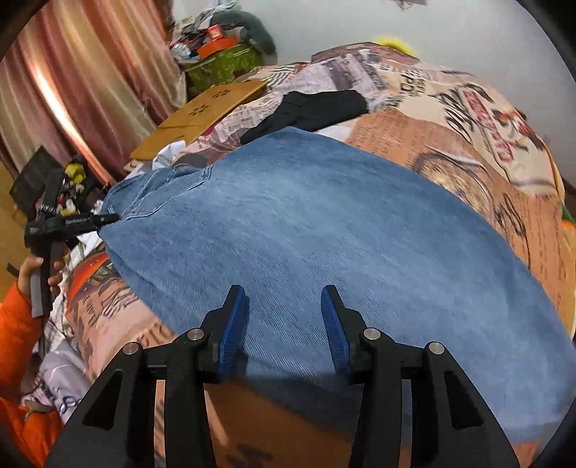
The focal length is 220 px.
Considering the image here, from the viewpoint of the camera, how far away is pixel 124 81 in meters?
0.973

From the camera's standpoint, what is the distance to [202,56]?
1.072 meters

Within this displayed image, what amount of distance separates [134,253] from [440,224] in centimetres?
25.7

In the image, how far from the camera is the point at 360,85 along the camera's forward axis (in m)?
0.480

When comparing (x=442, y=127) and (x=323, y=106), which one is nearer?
(x=442, y=127)

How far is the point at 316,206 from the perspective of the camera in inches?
6.74

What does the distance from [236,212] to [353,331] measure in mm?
129

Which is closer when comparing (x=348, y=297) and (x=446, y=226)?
(x=348, y=297)

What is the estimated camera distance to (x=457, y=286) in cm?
11.5

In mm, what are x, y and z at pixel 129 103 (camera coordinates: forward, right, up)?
(1082, -1077, 965)

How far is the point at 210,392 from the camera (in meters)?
0.090

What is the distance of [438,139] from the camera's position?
239 mm

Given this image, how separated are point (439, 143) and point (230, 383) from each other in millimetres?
355

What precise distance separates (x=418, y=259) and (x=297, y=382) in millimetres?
112

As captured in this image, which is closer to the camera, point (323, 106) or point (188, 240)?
point (188, 240)

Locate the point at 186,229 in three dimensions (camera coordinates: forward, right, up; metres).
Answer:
(0.175, -0.079, 0.008)

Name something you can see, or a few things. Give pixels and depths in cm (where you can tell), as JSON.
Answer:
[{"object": "orange sleeve", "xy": [22, 324]}, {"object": "jeans", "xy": [323, 234], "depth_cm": 15.3}, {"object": "black garment", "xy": [313, 111], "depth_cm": 41.3}]

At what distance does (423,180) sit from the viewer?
0.557 feet
